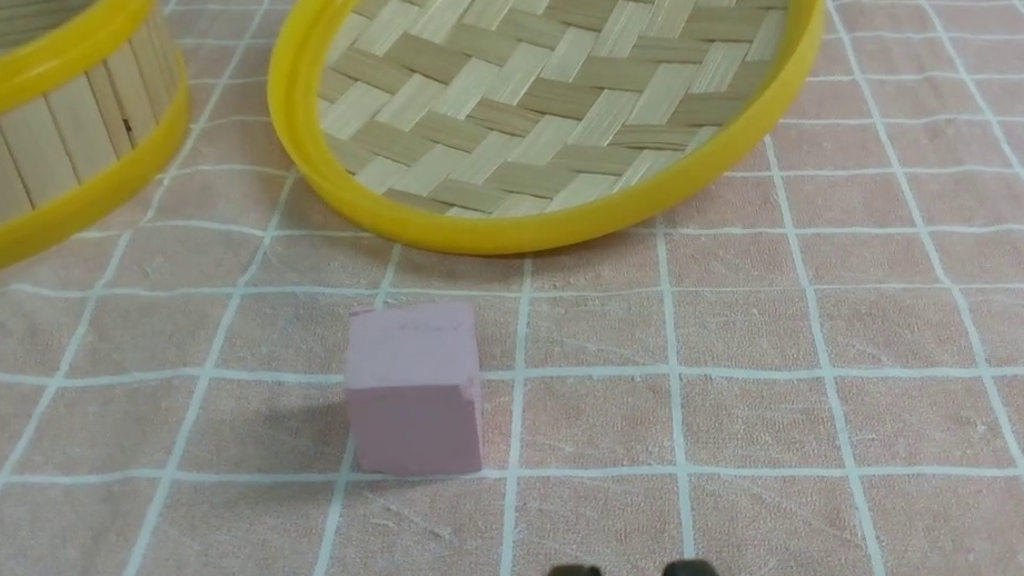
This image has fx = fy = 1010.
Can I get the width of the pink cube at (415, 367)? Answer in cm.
About 3.4 cm.
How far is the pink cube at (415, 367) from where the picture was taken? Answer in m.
About 0.266 m.
